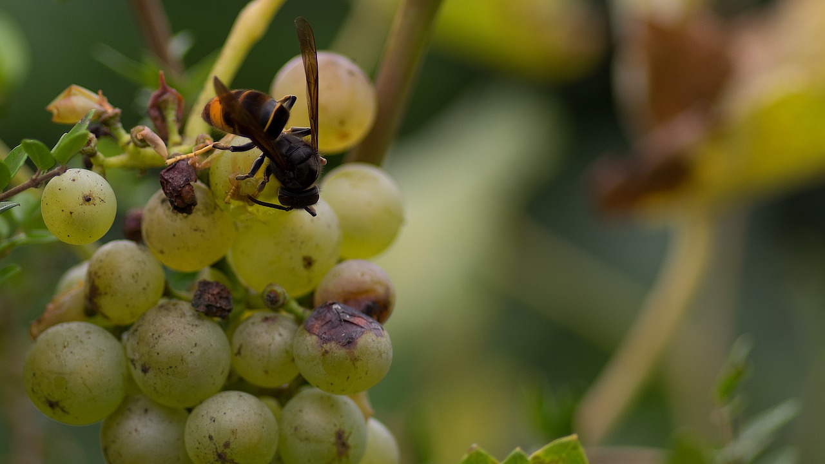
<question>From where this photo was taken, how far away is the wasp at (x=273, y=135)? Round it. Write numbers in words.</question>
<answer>fifteen centimetres</answer>
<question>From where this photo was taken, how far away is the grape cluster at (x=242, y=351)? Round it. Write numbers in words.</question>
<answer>fifteen centimetres</answer>
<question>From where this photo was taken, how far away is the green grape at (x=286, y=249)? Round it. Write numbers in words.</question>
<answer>fifteen centimetres</answer>
